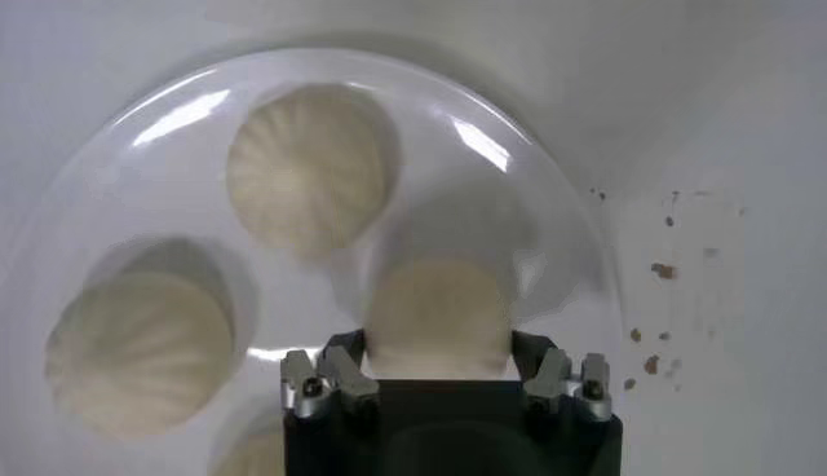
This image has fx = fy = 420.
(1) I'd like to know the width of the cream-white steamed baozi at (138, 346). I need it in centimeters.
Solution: Approx. 7.7 cm
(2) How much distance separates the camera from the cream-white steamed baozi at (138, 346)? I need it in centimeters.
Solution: Approx. 19.3 cm
